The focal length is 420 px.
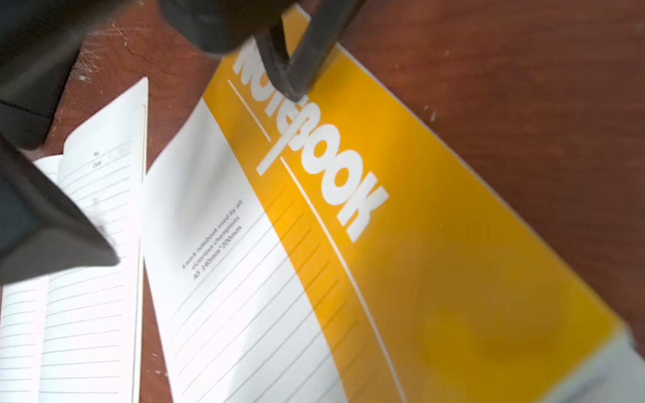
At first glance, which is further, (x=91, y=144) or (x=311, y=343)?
(x=91, y=144)

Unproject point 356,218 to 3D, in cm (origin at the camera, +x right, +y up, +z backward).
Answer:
(1.1, -0.6, -14.7)

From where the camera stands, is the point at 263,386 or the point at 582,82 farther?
the point at 263,386

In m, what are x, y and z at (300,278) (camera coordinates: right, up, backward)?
(-0.009, -0.028, -0.157)

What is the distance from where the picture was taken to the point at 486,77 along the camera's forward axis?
0.132 meters

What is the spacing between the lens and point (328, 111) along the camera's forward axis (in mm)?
163

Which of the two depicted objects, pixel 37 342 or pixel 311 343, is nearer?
pixel 311 343

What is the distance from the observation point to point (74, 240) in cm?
8.3

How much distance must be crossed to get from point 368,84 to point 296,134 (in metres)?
0.034

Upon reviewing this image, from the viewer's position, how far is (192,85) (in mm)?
238

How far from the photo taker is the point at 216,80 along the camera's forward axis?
0.724ft

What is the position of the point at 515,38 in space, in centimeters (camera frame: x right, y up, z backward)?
(5.3, 4.3, -12.9)

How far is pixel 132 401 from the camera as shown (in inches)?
8.55

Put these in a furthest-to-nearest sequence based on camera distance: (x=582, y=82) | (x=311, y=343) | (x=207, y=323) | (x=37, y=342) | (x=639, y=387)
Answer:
(x=37, y=342), (x=207, y=323), (x=311, y=343), (x=582, y=82), (x=639, y=387)

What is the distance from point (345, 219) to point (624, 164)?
0.076 metres

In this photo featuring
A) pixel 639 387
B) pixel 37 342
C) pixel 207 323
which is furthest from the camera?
pixel 37 342

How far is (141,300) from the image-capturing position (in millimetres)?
231

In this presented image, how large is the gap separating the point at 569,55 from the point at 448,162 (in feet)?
0.125

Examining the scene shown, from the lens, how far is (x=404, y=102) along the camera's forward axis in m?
0.146

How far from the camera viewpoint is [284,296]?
0.527ft

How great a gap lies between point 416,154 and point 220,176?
0.101 meters

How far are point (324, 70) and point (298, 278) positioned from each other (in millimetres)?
76
